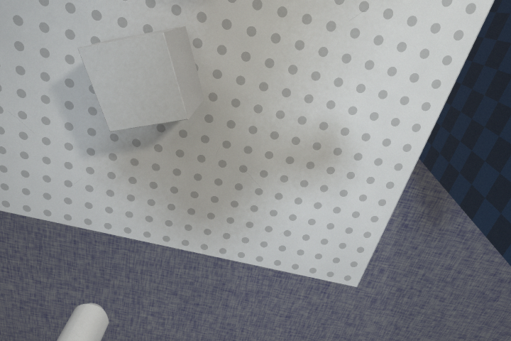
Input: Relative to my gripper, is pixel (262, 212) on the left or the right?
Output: Left
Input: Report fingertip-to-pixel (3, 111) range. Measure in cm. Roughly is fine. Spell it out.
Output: Thirty-three centimetres
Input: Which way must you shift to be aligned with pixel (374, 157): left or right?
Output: Right
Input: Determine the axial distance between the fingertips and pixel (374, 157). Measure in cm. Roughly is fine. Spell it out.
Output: Twenty-two centimetres
